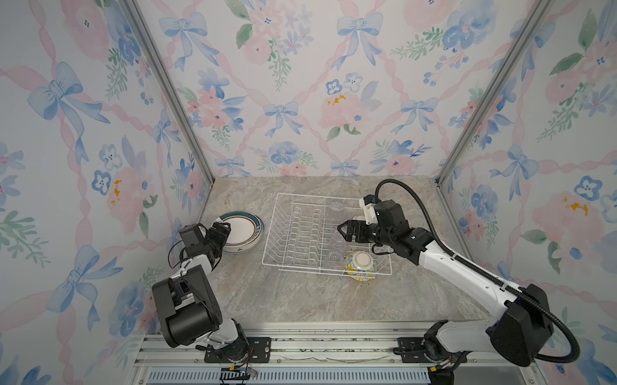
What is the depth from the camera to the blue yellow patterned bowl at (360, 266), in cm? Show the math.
Actual size ≈ 11.3 cm
Opposite edges: (360, 250), (360, 282)
Size in pixels = 282 - 250 = 32 px
Focal length ≈ 240 px
Depth = focal length · actual size / size in pixels = 240 · 11.3 / 32 = 84.8 cm
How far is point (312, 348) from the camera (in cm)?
77.1
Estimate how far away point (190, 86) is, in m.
0.901
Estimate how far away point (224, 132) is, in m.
1.051
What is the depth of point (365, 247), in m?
0.981
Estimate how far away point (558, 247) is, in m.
0.657
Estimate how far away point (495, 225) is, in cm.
89.3
